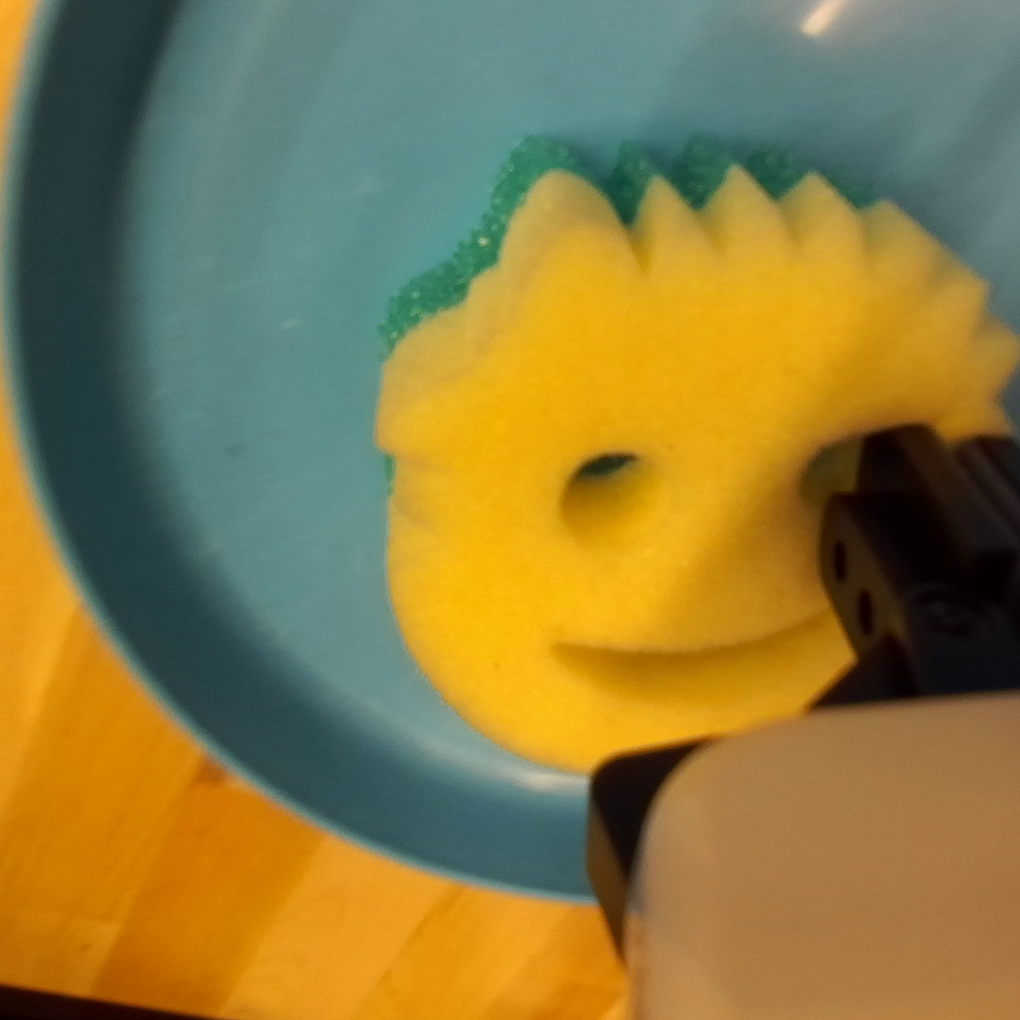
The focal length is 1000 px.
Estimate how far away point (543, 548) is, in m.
0.148
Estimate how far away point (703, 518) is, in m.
0.149
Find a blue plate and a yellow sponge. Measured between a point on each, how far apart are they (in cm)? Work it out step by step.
Blue plate: pixel (69, 433), depth ~ 15.3 cm
Yellow sponge: pixel (686, 377), depth ~ 13.6 cm
Difference in the image plane ~ 9.1 cm
Depth difference = 15.3 - 13.6 = 1.7 cm
Distance = sqrt(difference in the image plane**2 + depth difference**2) = sqrt(9.1**2 + 1.7**2) = 9.3 cm
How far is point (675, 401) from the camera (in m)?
0.138
